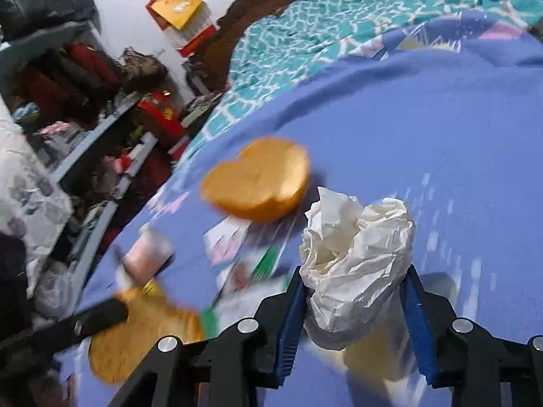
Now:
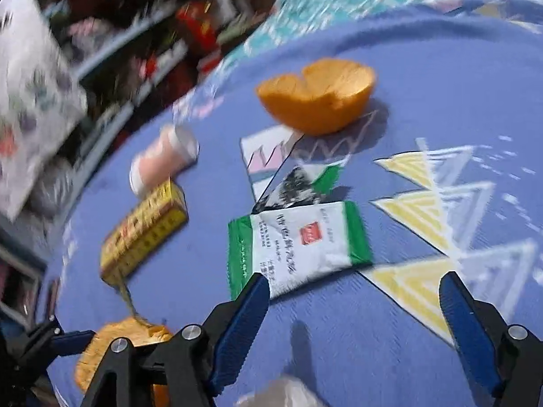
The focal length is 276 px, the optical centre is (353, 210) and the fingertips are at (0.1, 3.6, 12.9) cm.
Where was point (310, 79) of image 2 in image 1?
[246, 164]
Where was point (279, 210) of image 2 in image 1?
[234, 297]
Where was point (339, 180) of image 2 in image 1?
[279, 259]
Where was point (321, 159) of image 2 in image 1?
[266, 242]
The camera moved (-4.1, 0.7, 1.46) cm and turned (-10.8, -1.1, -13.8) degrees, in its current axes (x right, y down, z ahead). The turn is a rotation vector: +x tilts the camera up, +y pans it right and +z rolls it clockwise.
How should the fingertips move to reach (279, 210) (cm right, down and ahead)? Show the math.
In image 1: (234, 297)
Lens distortion: too large to triangulate
Depth by eye ≈ 16.7 cm
Right of the camera ≈ -4.7 cm
Down from the camera ≈ 0.0 cm
Offset = (right, down, depth) − fingertips = (-4.7, 0.0, 16.7) − (0.1, 3.6, 12.9) = (-4.8, -3.6, 3.8) cm
Is that point where the fingertips would close? no
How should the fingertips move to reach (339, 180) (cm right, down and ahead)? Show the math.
In image 1: (279, 259)
Lens distortion: small
Without the rotation = (279, 259) rotated by (10.8, 1.1, 13.8) degrees = (282, 189)
Shift in x = 282 − 339 = -57 px
Pixels from centre = 282 − 353 = -71 px
Depth = (focal length × move right − pixels from centre × move ahead) / shift = (276 × (-4.1) − (-71) × 1.46) / (-57) = (-1131.6 − (-103.66)) / (-57) = -1027.94 / (-57) = 18.0 cm
Right of the camera = (x − centre x) × depth / focal length = (339 − 353) × 18.0 / 276 = -0.9 cm
Down from the camera = (y − centre y) × depth / focal length = (180 − 210) × 18.0 / 276 = -2.0 cm
Offset = (right, down, depth) − fingertips = (-0.9, -2.0, 18.0) − (0.1, 3.6, 12.9) = (-1.0, -5.6, 5.1) cm
Is that point where the fingertips would close? no
